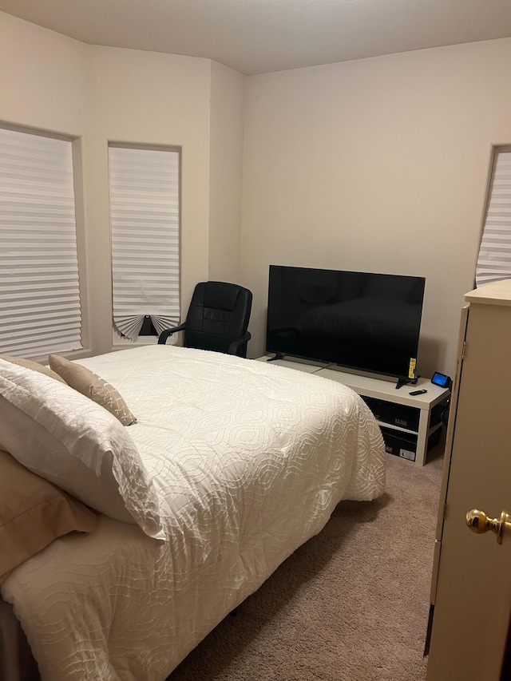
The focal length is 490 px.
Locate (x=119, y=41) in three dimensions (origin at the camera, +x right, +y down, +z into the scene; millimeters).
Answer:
(-983, -2156, 3518)

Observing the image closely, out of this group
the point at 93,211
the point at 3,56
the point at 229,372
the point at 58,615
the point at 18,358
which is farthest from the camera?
the point at 93,211

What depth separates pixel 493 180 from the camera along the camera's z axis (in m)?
3.31

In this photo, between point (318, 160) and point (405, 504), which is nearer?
point (405, 504)

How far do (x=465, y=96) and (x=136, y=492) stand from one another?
3348 mm

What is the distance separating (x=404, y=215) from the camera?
3.62 metres

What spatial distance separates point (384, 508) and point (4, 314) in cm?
287

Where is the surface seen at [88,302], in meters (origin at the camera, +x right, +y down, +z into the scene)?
(-1.36, -0.31, 3.97)

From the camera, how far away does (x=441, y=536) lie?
1.52m

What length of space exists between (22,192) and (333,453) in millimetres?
2889

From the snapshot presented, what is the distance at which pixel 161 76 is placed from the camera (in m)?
3.73

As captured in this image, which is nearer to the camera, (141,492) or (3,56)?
(141,492)

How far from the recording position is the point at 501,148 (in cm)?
327

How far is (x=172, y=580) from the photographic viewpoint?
4.47 feet

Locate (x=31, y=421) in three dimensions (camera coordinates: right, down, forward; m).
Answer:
(-0.57, 0.21, 1.24)

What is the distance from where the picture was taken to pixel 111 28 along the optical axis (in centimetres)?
328

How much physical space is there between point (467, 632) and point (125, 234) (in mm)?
3551

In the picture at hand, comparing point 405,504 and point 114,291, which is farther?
point 114,291

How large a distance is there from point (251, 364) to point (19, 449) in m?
1.61

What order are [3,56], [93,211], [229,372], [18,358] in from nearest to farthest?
[18,358] < [229,372] < [3,56] < [93,211]

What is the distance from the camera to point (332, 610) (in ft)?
6.32

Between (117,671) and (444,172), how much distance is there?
3426 millimetres

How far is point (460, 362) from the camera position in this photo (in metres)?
1.40
